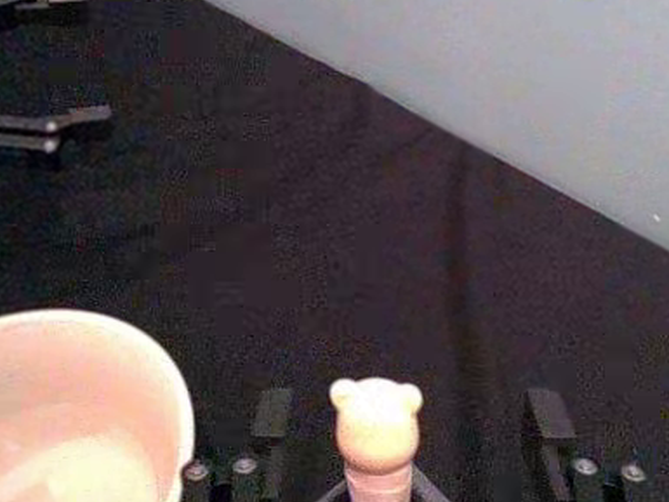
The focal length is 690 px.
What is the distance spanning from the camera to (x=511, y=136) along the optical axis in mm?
467

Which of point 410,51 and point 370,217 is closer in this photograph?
point 370,217

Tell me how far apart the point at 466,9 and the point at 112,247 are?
0.27 meters

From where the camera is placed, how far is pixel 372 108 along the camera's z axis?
20.46 inches

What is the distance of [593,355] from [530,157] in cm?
16.4

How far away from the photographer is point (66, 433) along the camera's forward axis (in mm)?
312

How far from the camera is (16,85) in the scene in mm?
555

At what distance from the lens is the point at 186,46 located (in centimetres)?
59.7

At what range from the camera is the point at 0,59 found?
0.59 m

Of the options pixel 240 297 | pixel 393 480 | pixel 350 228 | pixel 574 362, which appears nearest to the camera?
pixel 393 480

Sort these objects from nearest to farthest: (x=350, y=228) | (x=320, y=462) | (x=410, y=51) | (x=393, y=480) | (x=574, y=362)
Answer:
1. (x=393, y=480)
2. (x=320, y=462)
3. (x=574, y=362)
4. (x=350, y=228)
5. (x=410, y=51)

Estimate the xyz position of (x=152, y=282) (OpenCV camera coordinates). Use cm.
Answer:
(-10.3, 1.7, 39.7)

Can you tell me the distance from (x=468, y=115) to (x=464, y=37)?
0.06 meters

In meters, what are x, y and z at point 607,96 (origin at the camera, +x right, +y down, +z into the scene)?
(0.163, -0.092, 0.394)

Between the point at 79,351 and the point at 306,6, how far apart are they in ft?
1.23

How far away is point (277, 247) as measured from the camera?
1.357 ft

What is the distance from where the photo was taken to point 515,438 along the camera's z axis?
32.0 cm

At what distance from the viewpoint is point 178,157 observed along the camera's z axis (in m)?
0.48

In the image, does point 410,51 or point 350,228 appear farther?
point 410,51

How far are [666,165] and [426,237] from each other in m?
0.15

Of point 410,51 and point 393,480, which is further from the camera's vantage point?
point 410,51

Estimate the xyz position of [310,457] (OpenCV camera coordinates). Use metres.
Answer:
(-0.010, 0.093, 0.317)

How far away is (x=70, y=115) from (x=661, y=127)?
1.034 ft
